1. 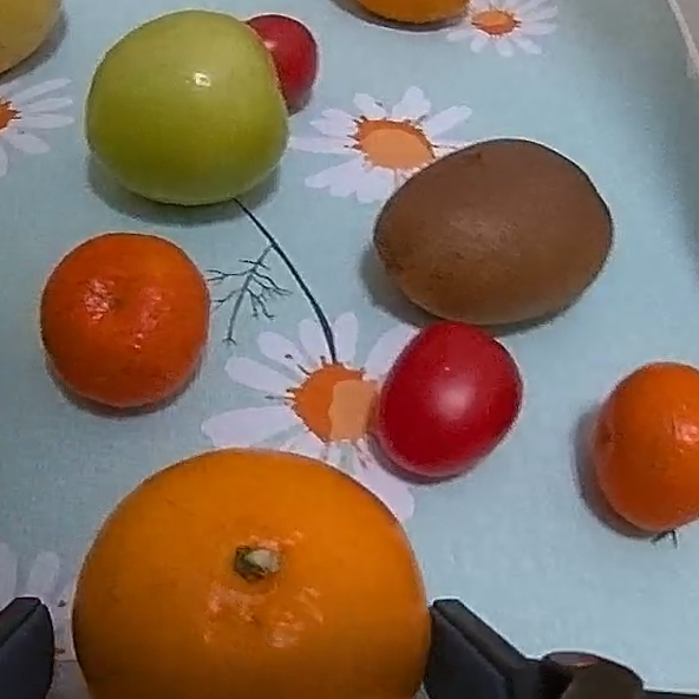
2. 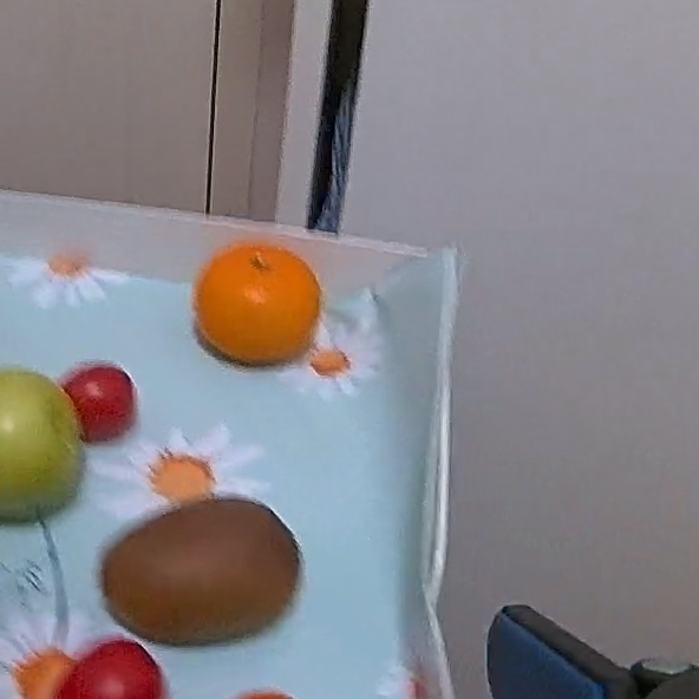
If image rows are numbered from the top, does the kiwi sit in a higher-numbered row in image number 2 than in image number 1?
yes
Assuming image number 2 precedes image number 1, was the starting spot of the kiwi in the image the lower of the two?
yes
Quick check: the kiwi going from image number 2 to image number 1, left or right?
right
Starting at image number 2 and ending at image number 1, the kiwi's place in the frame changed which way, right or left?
right
